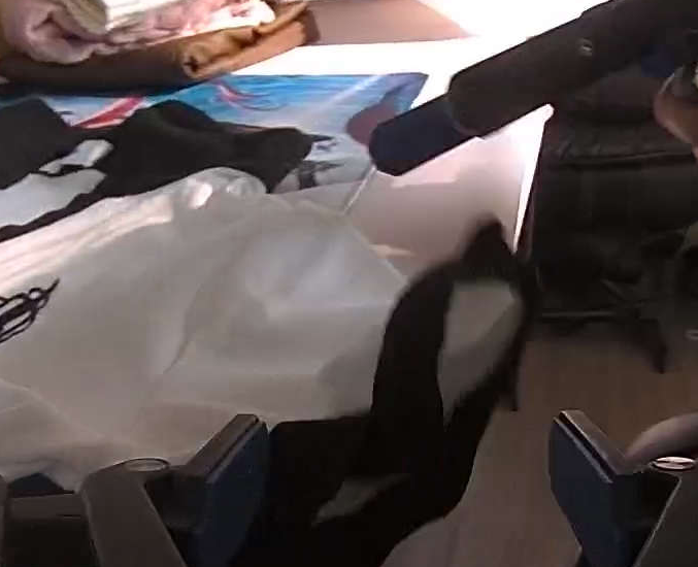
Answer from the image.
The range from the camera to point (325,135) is 42.3 cm.
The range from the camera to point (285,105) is 47.9 cm.
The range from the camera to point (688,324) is 146.0 cm.
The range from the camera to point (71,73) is 55.0 cm.
